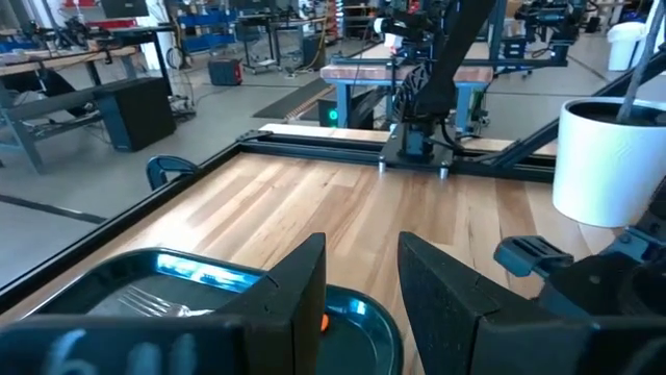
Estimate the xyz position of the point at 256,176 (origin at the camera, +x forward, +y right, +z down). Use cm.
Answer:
(60.9, -14.2, -2.6)

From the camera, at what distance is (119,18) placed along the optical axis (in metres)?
3.415

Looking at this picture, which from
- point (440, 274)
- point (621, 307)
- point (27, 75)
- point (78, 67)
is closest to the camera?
point (440, 274)

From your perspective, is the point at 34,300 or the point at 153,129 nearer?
the point at 34,300

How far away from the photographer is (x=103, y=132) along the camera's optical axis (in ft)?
11.188

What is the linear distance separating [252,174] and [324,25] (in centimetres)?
494.4

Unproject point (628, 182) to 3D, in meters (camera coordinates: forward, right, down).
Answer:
(0.390, 0.342, -0.009)

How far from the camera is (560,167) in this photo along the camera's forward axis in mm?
444

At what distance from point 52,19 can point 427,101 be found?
4182 mm

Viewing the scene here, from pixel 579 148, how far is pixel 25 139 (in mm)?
3540

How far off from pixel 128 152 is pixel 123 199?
3.079 ft

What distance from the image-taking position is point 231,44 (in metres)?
5.132

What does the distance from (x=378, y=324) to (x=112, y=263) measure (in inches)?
12.04

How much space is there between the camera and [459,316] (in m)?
0.065

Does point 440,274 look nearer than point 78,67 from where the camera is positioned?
Yes

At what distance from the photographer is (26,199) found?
7.655ft

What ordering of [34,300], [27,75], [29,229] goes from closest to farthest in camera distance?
[34,300] → [29,229] → [27,75]

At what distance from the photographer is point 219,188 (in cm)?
58.0

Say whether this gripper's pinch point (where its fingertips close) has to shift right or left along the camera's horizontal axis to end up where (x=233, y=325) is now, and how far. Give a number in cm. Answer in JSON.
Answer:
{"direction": "left", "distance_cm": 2.1}

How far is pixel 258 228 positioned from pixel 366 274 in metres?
0.172

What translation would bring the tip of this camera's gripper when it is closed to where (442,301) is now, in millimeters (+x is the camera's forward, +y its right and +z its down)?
(-37, 13, 5)

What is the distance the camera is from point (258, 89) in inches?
186.50

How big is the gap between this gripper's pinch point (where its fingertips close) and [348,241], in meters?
0.326

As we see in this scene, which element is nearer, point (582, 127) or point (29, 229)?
point (582, 127)

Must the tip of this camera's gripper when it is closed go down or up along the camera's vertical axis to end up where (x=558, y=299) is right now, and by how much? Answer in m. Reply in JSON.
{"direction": "down", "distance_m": 0.039}

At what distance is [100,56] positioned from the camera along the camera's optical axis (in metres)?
3.014

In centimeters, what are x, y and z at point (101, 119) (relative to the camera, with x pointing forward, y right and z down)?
(308.3, -216.1, -66.1)
